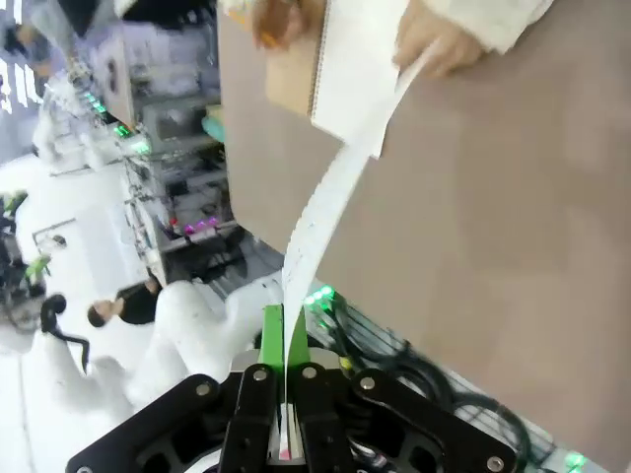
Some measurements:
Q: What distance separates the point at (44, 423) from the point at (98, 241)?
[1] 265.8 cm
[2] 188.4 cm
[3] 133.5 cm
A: 3
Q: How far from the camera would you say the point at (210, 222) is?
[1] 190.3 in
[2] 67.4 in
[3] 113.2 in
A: 3
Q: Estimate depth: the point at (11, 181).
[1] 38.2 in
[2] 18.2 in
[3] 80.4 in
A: 3
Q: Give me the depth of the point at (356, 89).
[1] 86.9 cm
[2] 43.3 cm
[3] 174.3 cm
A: 2
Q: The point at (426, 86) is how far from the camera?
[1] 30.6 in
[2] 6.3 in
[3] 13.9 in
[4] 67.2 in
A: 3
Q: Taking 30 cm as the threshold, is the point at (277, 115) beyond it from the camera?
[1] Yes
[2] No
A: 1
